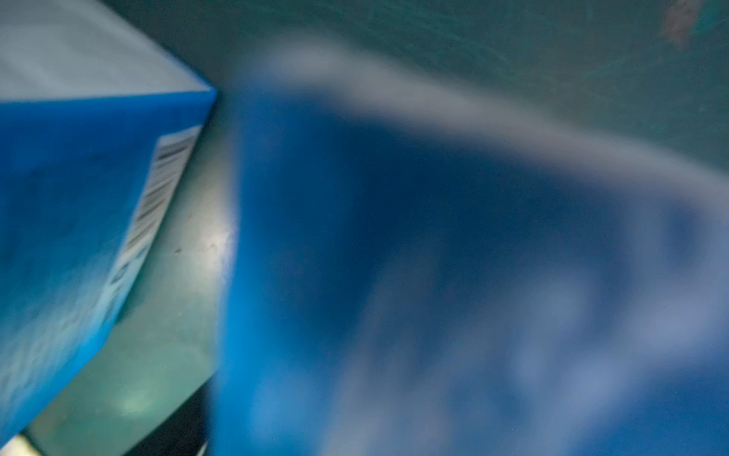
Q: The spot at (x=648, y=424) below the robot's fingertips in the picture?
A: Yes
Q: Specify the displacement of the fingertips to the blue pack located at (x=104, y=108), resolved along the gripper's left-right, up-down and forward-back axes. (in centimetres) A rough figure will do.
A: Left: 5 centimeters, up: 8 centimeters, back: 1 centimeter
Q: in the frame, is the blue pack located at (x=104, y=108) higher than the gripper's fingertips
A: Yes
